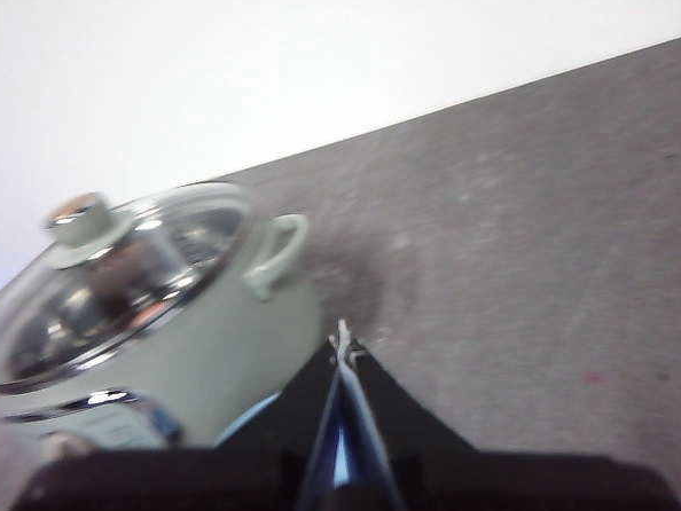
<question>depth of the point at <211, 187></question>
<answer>The point at <211, 187> sits about 45.6 cm away.</answer>
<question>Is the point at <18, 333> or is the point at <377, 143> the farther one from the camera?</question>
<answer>The point at <377, 143> is the farther one.</answer>
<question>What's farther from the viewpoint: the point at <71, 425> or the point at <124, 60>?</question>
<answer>The farther one is the point at <124, 60>.</answer>
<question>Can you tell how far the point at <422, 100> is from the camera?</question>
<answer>About 77.4 cm from the camera.</answer>
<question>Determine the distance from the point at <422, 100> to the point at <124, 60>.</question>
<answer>48.2 cm or so.</answer>
